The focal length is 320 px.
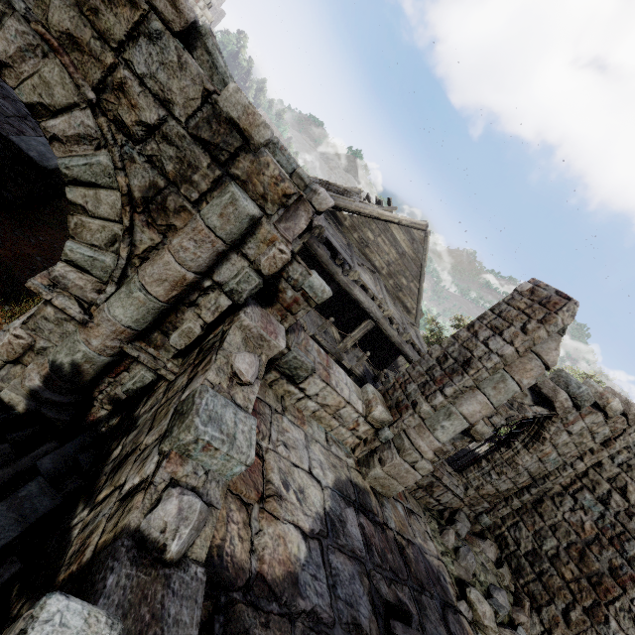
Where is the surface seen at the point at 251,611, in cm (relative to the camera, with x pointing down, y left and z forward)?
(269, 60, 290)

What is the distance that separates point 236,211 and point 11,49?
216 cm

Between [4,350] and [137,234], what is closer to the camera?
[137,234]

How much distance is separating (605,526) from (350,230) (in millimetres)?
11914

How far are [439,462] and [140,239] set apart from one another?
8.13m

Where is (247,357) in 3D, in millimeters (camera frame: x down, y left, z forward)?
(485, 845, 3834)

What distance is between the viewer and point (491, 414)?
7855 millimetres

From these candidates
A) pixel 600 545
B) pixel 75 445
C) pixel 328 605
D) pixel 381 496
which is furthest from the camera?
pixel 600 545

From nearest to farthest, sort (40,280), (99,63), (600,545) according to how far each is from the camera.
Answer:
(99,63) → (40,280) → (600,545)

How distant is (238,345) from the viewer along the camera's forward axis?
397 centimetres

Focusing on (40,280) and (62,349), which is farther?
(62,349)

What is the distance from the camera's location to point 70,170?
3096 mm

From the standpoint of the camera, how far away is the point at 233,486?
3.70 metres

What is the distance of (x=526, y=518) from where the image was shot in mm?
8867

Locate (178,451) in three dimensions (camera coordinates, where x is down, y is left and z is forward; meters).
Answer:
(1.18, 1.22, 2.78)

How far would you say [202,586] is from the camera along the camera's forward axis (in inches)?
93.9

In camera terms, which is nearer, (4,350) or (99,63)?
(99,63)

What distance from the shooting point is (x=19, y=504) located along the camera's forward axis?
3219 millimetres

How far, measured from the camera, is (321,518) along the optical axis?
15.2ft

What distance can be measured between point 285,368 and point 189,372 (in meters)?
2.20

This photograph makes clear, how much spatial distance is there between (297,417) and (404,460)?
8.03ft

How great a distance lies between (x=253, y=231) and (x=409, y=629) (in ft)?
18.0

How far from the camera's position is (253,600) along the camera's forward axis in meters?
2.98
